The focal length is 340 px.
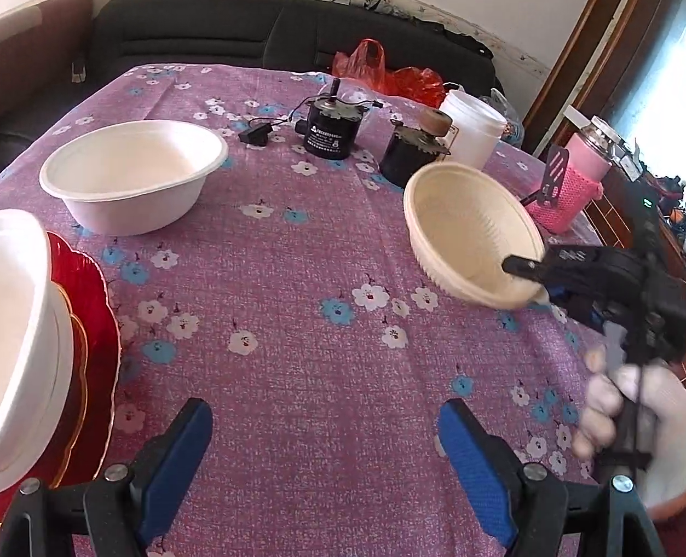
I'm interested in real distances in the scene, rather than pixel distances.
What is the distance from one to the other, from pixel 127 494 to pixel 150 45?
1.537 meters

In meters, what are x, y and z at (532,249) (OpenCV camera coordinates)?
(0.184, -0.031, 0.290)

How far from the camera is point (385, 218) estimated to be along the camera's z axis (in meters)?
0.316

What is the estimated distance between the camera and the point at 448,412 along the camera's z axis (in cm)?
10.4

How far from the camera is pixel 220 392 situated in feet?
0.581

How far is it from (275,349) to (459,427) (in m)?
0.135

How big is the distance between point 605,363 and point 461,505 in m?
0.135

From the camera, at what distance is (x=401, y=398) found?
0.677 ft

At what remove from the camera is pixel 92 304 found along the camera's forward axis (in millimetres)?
146

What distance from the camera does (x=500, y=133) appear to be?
35.2 centimetres

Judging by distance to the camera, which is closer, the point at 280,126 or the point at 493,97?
the point at 280,126

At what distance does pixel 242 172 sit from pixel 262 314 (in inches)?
6.40

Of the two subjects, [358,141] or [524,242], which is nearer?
[524,242]

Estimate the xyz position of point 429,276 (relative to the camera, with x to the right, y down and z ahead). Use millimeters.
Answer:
(72, -2, 274)

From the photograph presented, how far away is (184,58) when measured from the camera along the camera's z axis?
3.364ft

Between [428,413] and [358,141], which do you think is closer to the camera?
[428,413]

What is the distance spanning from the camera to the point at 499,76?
1.385 metres
